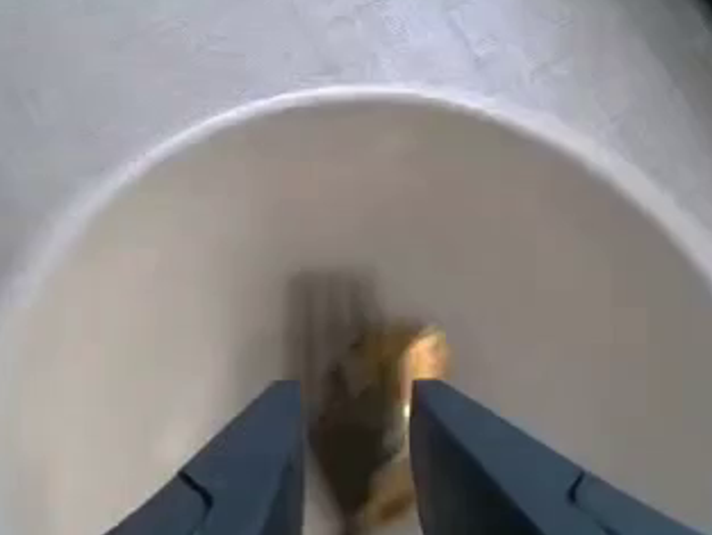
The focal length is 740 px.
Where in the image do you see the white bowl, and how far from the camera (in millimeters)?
[123, 326], 144 millimeters

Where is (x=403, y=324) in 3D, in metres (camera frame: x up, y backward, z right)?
(-0.014, -0.183, 0.011)

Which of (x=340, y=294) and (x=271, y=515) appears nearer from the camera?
(x=271, y=515)

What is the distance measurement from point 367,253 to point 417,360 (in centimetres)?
2.9

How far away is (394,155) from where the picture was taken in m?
0.148

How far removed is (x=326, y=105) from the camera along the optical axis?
0.137m

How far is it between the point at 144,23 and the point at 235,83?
0.110 feet

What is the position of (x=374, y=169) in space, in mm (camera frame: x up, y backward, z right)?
(20, -151, 3)

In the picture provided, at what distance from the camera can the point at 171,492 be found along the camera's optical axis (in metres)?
0.069

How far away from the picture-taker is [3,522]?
0.392ft

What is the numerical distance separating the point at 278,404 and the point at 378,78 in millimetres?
147

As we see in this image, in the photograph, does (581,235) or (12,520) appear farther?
(581,235)

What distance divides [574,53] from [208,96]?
11.0 centimetres

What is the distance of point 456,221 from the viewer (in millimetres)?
161

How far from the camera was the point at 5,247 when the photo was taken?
198mm

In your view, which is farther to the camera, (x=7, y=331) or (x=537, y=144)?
(x=537, y=144)

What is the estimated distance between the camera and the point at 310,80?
0.720ft

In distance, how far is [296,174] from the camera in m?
0.147
